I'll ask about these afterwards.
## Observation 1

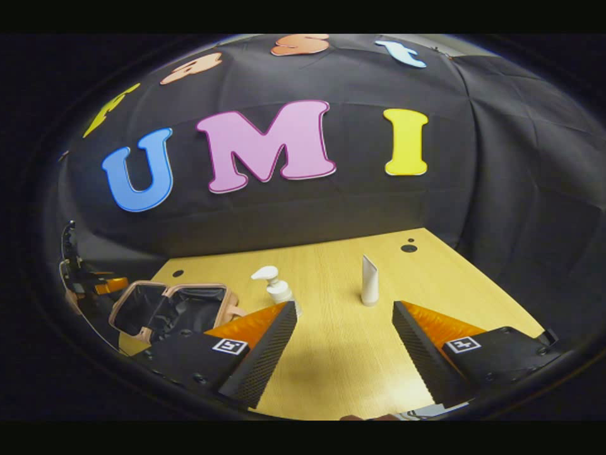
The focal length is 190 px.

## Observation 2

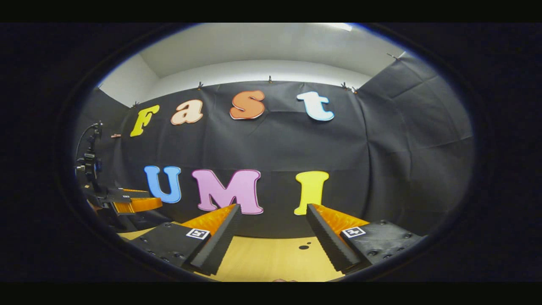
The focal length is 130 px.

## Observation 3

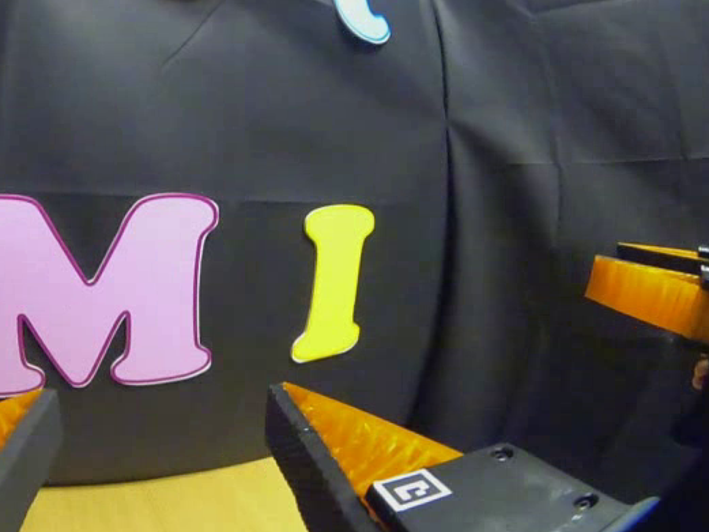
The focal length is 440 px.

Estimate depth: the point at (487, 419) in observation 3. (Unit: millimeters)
1018 mm
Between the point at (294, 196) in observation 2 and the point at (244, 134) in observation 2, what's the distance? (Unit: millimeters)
407 mm
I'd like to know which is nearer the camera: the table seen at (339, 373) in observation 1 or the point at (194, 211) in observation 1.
the table seen at (339, 373) in observation 1
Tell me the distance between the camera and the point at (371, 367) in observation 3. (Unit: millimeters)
927 mm
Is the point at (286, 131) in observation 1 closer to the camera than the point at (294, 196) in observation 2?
yes
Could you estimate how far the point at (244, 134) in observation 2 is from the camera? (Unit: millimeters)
586 mm
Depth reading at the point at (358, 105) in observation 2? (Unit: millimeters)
568 mm
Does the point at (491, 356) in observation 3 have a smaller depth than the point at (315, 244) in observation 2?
no
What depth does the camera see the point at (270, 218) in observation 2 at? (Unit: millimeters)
584 mm
